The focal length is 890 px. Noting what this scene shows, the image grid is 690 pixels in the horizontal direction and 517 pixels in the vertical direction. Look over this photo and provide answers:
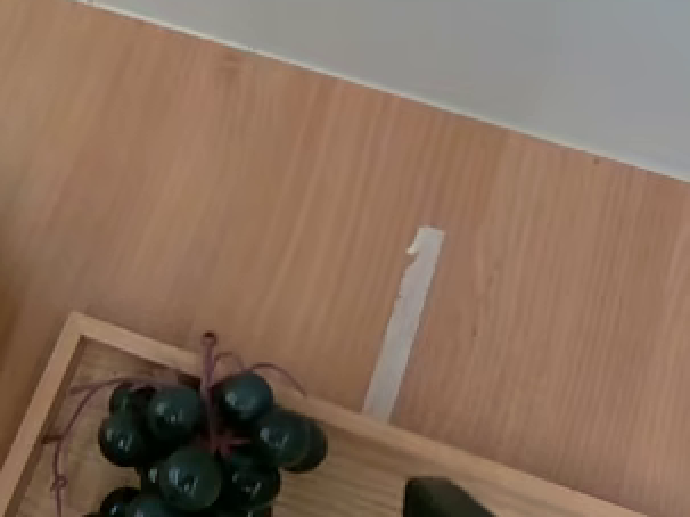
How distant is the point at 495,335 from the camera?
0.385m

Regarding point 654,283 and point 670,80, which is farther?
point 654,283

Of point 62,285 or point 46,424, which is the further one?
point 62,285

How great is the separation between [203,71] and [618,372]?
0.752 ft

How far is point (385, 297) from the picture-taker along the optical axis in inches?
15.23

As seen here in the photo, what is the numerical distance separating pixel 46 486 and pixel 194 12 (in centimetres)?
22.0

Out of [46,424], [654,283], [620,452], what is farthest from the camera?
[654,283]

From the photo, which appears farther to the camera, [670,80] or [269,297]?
[269,297]

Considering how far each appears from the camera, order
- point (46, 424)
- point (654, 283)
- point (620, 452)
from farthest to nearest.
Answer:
point (654, 283)
point (620, 452)
point (46, 424)

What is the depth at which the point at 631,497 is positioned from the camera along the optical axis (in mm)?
368

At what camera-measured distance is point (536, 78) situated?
375 mm

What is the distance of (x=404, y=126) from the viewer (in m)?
0.413

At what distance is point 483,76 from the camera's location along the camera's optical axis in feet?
1.262

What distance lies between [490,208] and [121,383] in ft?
0.589

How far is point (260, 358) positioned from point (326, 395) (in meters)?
0.032

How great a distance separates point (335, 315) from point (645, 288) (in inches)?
5.32

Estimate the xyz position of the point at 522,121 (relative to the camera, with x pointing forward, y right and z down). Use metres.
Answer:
(0.409, 0.079, -0.061)

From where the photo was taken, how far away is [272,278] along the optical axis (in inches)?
15.19

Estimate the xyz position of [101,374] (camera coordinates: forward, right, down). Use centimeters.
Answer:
(35.8, -10.1, 4.8)

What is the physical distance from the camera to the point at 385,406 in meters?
0.372

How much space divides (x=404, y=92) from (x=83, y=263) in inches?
6.55

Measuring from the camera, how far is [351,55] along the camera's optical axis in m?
0.399

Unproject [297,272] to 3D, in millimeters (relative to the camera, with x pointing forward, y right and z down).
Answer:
(388, -22, 6)
